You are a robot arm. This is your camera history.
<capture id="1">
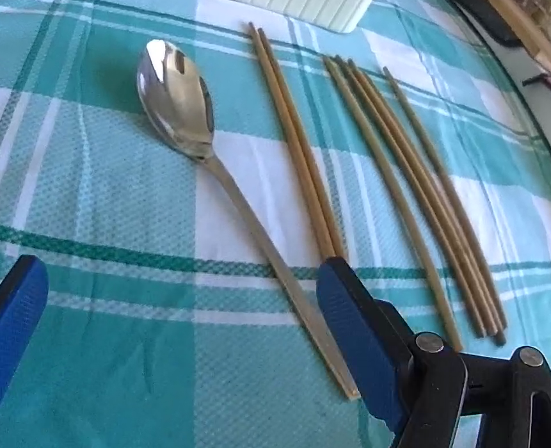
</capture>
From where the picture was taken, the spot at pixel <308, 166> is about 221 mm away.
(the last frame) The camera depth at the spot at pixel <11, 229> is 132 mm.
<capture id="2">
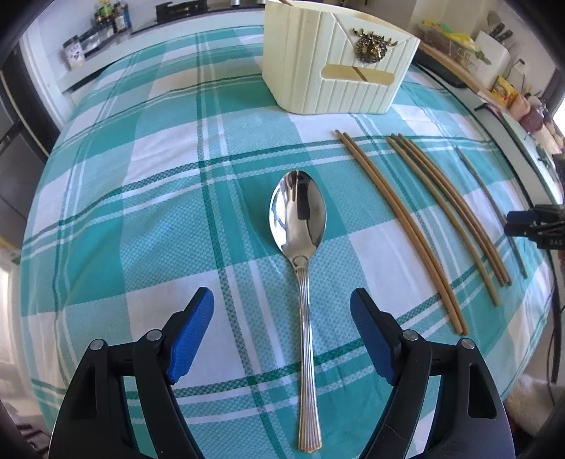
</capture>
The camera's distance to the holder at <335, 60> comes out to 157 mm.
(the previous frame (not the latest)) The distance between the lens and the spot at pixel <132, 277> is 151 mm.
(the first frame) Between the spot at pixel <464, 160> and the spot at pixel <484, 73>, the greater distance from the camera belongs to the spot at pixel <484, 73>.
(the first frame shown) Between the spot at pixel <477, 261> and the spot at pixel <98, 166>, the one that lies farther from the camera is the spot at pixel <477, 261>.
